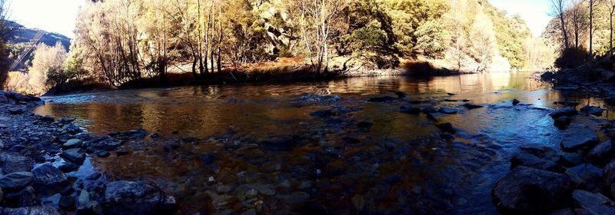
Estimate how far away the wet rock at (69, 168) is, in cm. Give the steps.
Endpoints: (58, 169), (76, 164)
Physical size ≈ 29.7 cm
Apparent size = √((76 - 58)² + (169 - 164)²) = 19 px
Focal length ≈ 320 px
Depth = focal length · physical size / apparent size = 320 · 29.7 / 19 = 500.2 cm
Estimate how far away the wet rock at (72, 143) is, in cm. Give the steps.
Endpoints: (62, 145), (81, 140)
Physical size ≈ 39.6 cm
Apparent size = √((81 - 62)² + (145 - 140)²) = 20 px
Depth = focal length · physical size / apparent size = 320 · 39.6 / 20 = 633.6 cm
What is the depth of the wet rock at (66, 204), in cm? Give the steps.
Endpoints: (58, 203), (76, 203)
Physical size ≈ 21.3 cm
Apparent size = 76 - 58 = 18 px
Depth = focal length · physical size / apparent size = 320 · 21.3 / 18 = 378.7 cm
